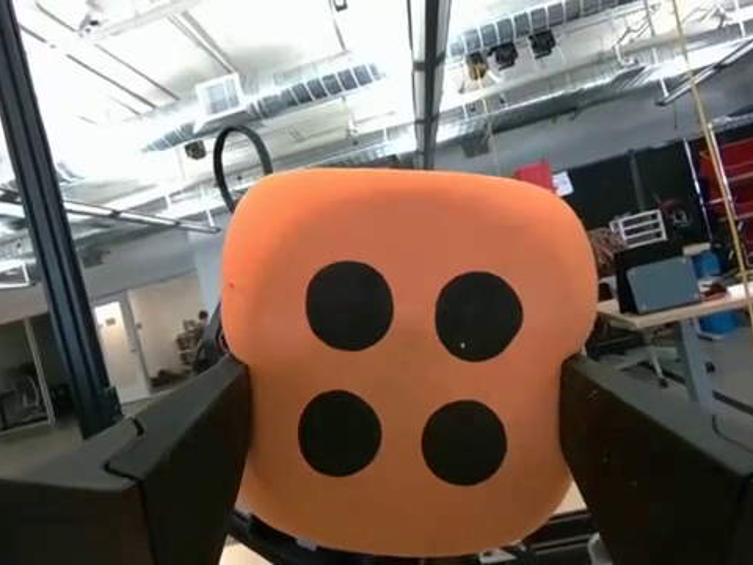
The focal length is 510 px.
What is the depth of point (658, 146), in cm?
462.7
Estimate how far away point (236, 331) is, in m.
0.097
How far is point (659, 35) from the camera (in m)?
4.037
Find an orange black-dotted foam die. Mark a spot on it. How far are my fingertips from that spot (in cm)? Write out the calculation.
Where the fingertips would meet: pixel (399, 371), depth: about 10.9 cm
Orange black-dotted foam die: pixel (408, 277), depth: about 9.6 cm
Forward = object depth - fingertip depth = 9.6 - 10.9 = -1.3 cm
Right of the fingertips: about 0.0 cm
Down from the fingertips: about -2.0 cm
Distance = sqrt(forward^2 + right^2 + down^2) = sqrt((-1.3)^2 + 0.0^2 + (-2.0)^2) = 2.4 cm
